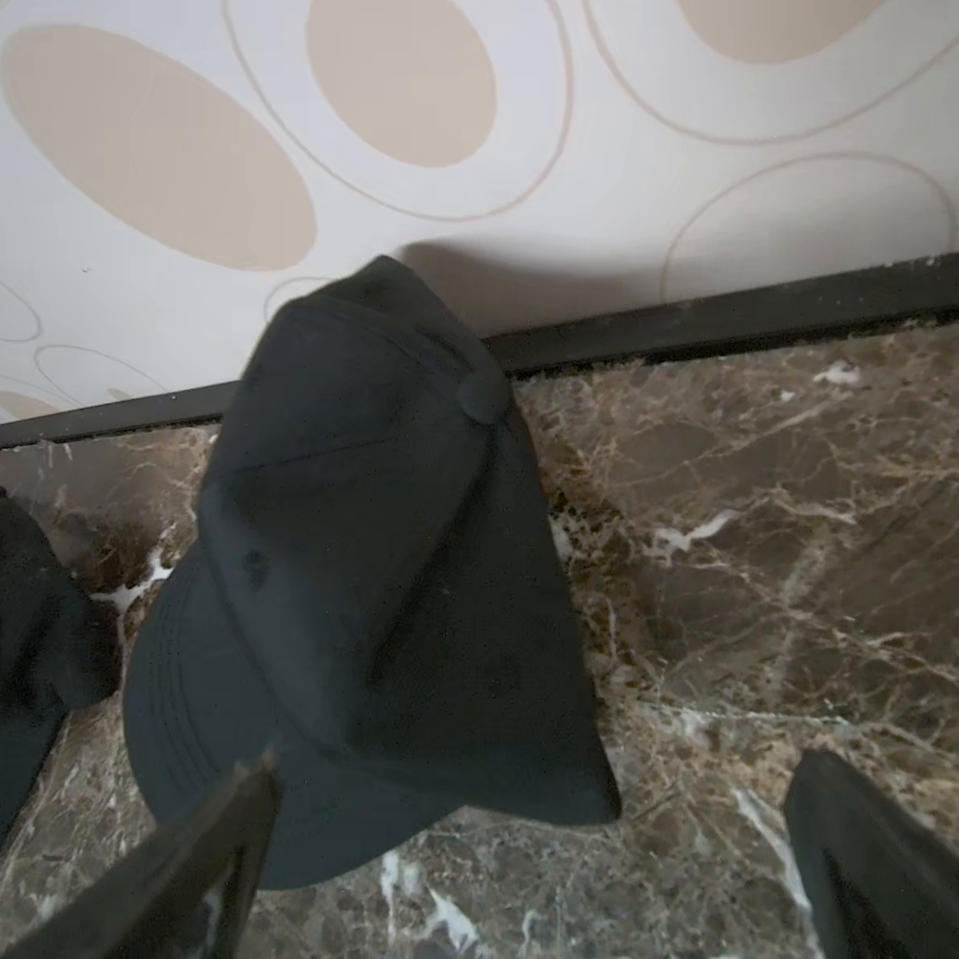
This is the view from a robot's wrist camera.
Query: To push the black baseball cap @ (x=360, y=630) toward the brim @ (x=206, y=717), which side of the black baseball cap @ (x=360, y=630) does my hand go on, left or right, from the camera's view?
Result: right
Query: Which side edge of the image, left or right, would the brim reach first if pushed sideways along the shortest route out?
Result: left
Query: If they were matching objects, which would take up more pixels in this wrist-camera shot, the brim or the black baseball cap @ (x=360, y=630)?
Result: the black baseball cap
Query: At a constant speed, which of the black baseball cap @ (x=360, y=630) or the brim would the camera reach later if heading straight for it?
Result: the brim
